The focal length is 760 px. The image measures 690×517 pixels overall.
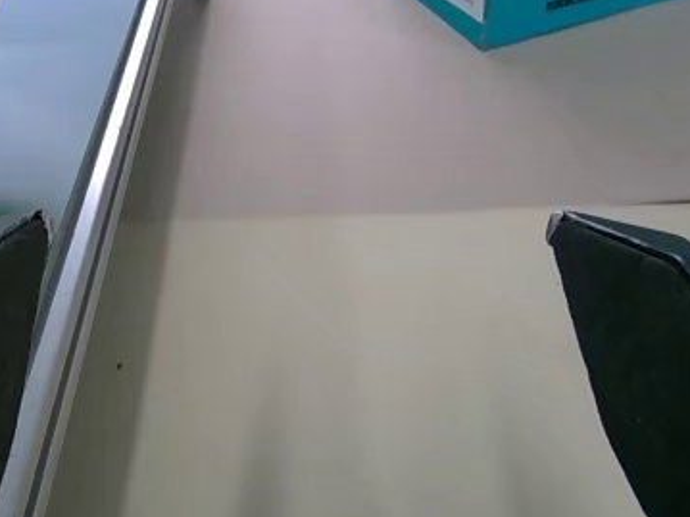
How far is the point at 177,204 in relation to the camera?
334 mm

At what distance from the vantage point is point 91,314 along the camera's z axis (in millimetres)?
220

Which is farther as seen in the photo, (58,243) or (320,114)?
(320,114)

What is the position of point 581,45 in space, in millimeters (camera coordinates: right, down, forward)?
(125, -114, 415)

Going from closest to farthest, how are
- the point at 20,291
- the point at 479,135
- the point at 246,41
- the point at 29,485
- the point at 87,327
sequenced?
the point at 20,291 < the point at 29,485 < the point at 87,327 < the point at 479,135 < the point at 246,41

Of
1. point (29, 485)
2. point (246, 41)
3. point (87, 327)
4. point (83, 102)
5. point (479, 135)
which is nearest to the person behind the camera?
point (29, 485)

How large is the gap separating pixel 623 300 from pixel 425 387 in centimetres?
17.0

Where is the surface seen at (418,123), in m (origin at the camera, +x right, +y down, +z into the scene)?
(0.035, -0.065, 0.371)

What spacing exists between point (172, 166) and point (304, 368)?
13.8 cm

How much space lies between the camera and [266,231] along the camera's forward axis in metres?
0.319

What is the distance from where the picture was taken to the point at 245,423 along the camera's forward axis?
24.9cm

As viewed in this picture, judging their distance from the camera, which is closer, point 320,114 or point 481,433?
point 481,433

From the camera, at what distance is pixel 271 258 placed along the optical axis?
0.307m

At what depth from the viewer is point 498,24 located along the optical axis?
1.327ft

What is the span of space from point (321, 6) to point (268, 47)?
55 mm

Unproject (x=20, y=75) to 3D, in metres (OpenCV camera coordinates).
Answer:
(-0.135, -0.076, 0.296)

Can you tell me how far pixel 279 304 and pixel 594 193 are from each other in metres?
0.141

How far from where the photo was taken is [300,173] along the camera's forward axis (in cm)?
34.5

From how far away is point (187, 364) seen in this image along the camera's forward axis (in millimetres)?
268

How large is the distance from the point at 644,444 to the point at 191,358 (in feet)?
0.660

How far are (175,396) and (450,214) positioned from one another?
5.36 inches

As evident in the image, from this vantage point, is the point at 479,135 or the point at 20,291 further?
the point at 479,135

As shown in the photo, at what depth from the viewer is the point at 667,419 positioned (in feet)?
0.280
